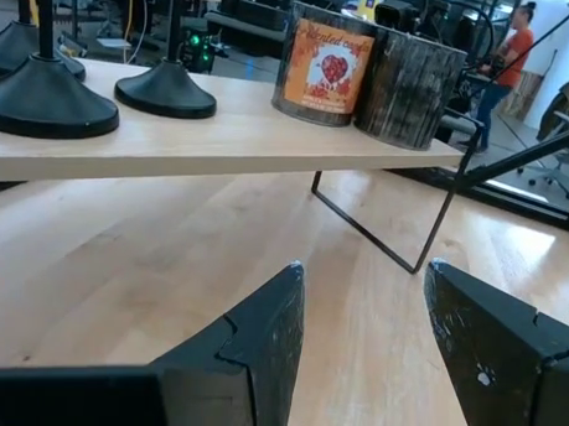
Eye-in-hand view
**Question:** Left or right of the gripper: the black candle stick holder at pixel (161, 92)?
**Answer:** left

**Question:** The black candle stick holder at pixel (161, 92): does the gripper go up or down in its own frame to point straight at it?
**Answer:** up

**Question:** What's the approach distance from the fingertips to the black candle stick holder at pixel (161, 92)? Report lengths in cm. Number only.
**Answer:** 17.6

